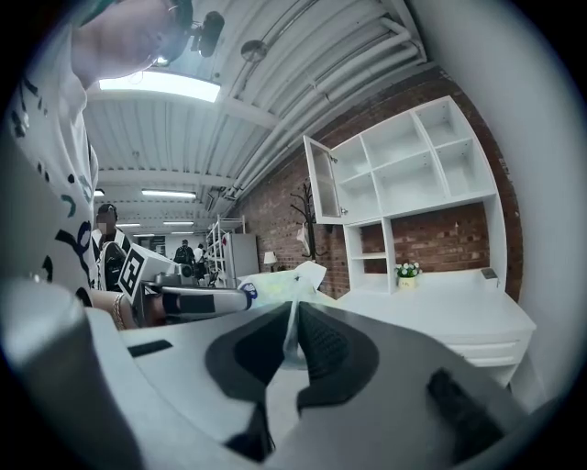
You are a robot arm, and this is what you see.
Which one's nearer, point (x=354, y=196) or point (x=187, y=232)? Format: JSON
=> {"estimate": "point (x=354, y=196)"}
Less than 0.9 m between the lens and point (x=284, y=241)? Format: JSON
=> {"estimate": false}
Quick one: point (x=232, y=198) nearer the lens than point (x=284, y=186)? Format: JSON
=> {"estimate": false}
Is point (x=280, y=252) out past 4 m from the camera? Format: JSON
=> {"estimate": false}
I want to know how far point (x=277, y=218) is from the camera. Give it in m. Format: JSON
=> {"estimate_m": 2.2}
